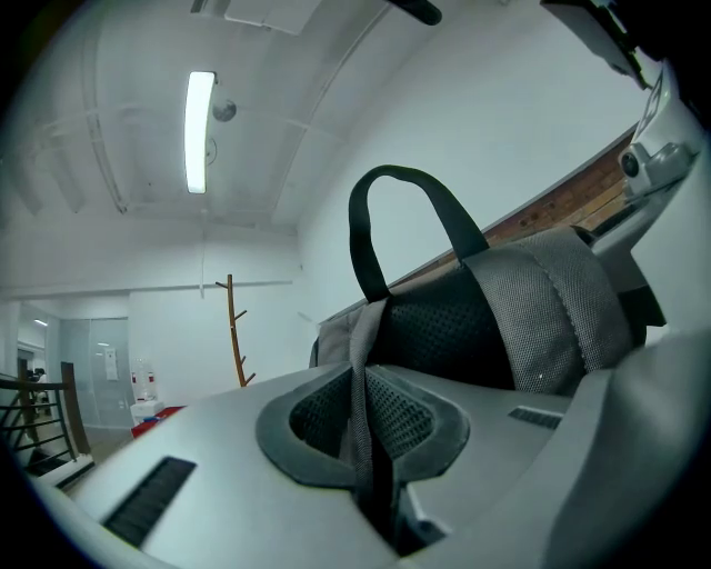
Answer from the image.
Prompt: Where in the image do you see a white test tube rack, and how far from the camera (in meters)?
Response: Not found.

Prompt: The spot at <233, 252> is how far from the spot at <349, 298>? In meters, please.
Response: 1.86 m.

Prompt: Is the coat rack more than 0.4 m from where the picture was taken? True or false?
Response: True.

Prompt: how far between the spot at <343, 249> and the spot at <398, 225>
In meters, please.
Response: 0.71 m.

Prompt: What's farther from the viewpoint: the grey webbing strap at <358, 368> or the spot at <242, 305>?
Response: The spot at <242, 305>.

